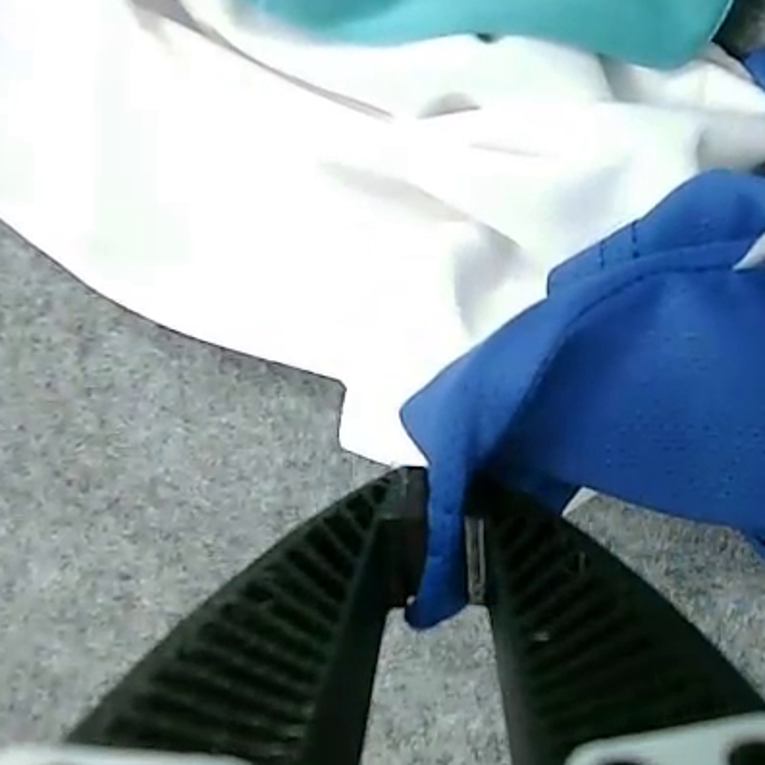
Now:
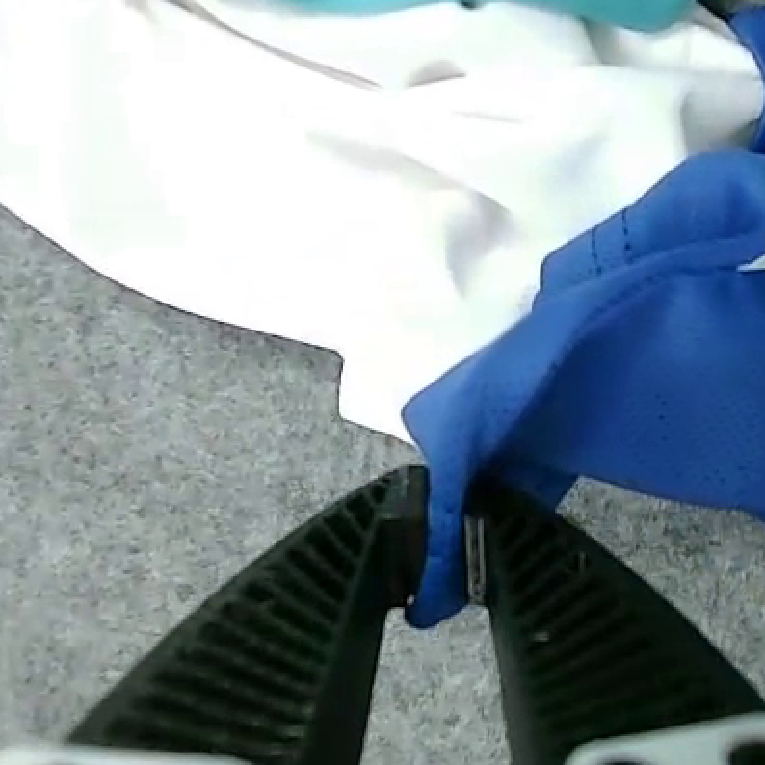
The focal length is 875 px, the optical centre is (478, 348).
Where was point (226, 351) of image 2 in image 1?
[226, 377]
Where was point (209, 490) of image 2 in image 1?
[203, 517]
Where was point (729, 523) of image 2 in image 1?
[732, 565]
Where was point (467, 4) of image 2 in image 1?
[484, 38]
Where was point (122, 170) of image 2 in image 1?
[129, 192]
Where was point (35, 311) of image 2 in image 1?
[34, 330]
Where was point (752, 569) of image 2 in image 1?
[755, 613]
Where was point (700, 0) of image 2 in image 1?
[715, 40]
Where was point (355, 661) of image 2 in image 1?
on the gripper
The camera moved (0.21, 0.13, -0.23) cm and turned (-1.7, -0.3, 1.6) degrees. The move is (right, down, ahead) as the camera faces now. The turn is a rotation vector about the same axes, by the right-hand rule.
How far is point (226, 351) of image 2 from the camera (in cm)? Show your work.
In image 1: (226, 377)
Lens distortion: small
Corrected for the turn = (226, 377) rotated by (1.7, 0.3, -1.6) degrees = (232, 358)
Shift in y = 358 - 351 = 7 px, too small to triangulate
Depth ≈ 19.7 cm
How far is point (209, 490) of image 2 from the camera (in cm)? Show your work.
In image 1: (203, 517)
Lens distortion: small
Corrected for the turn = (203, 517) rotated by (1.7, 0.3, -1.6) degrees = (214, 497)
Shift in y = 497 - 490 = 7 px, too small to triangulate
Depth ≈ 20.1 cm
